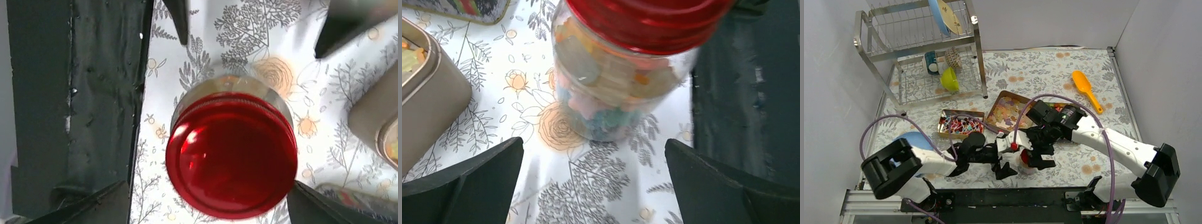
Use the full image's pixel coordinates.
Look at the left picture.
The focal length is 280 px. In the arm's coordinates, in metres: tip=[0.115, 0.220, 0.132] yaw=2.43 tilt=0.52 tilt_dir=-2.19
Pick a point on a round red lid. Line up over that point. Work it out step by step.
Round red lid: pixel (230, 154)
Going straight down, the gripper lands at: (208, 186)
Offset right in the picture: about 0.011 m
Offset up in the picture: about 0.025 m
Picture right, in the arm's axes = (cos(yaw), sin(yaw)) = (cos(2.43), sin(2.43)) = (-0.757, 0.653)
Picture up, in the arm's axes = (-sin(yaw), cos(yaw)) = (-0.653, -0.757)
Move = offset right * picture right + offset up * picture up = 0.011 * (-0.757, 0.653) + 0.025 * (-0.653, -0.757) = (-0.025, -0.012) m
New position = tip + move = (0.115, 0.220) + (-0.025, -0.012) = (0.090, 0.208) m
Length of the move = sqrt((-0.025)^2 + (-0.012)^2) = 0.028 m
Lined up to begin with (within 0.02 m)? 0.028 >= 0.02, so no
